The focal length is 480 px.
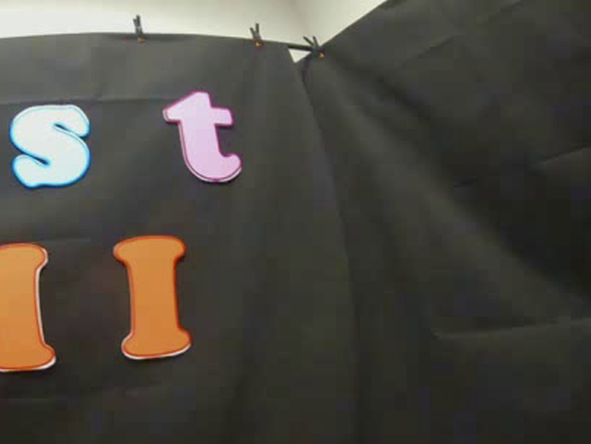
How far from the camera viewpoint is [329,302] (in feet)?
4.193

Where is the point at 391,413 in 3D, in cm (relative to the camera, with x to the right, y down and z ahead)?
(30.0, 54.4, 119.0)

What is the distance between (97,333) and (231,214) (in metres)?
0.486

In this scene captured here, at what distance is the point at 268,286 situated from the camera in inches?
47.92

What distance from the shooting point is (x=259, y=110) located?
1.410 m

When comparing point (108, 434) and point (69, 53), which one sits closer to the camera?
point (108, 434)

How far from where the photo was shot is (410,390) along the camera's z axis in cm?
118.4

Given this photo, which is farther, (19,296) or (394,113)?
(394,113)

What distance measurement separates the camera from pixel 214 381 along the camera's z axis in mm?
1075

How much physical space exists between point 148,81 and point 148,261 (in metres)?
0.604

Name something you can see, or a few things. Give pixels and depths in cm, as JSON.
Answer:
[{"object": "black cloth wall", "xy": [435, 238], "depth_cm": 124.5}]

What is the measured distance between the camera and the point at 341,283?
1.314 metres

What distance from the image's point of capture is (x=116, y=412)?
945 millimetres

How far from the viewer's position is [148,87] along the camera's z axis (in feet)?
4.163

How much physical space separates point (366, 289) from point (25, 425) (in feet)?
3.145

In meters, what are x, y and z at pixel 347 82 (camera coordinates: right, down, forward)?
(0.210, -0.510, 1.526)

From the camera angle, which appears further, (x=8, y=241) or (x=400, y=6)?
(x=400, y=6)

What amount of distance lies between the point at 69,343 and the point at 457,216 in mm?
1031
